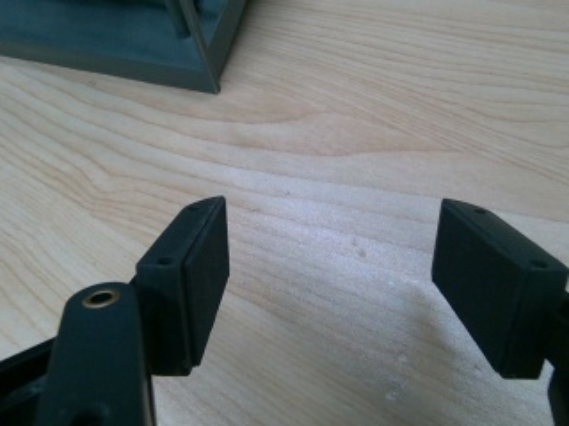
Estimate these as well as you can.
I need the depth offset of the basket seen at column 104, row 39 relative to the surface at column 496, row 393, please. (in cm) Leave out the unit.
9
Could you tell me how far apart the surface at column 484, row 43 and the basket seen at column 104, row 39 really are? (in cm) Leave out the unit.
18
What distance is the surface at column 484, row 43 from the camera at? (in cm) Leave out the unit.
17
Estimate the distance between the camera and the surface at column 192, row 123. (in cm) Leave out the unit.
17
